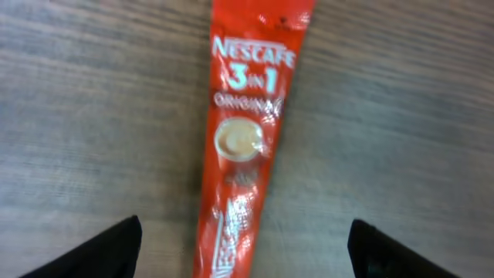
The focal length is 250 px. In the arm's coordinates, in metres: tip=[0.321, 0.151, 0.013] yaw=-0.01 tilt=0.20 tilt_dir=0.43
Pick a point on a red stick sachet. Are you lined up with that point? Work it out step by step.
Red stick sachet: pixel (258, 26)
Going straight down, the gripper lands at: (239, 210)
Gap right in the image: about 0.008 m
Gap up in the image: about 0.072 m
Image right, in the arm's axes = (cos(yaw), sin(yaw)) = (cos(-0.01), sin(-0.01)) = (1.000, -0.010)
Image up, in the arm's axes = (-sin(yaw), cos(yaw)) = (0.010, 1.000)
Move = gap right * image right + gap up * image up = 0.008 * (1.000, -0.010) + 0.072 * (0.010, 1.000) = (0.009, 0.072) m
Target = tip + move = (0.321, 0.151) + (0.009, 0.072) = (0.330, 0.223) m
Length of the move = sqrt(0.009^2 + 0.072^2) = 0.073 m
Lined up (within 0.02 m)? 0.073 >= 0.02, so no
